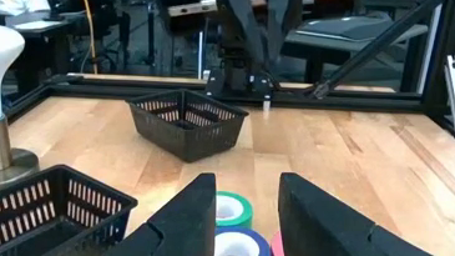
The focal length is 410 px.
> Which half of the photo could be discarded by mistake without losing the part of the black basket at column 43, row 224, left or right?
right
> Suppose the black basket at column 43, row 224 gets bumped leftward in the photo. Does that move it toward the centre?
no
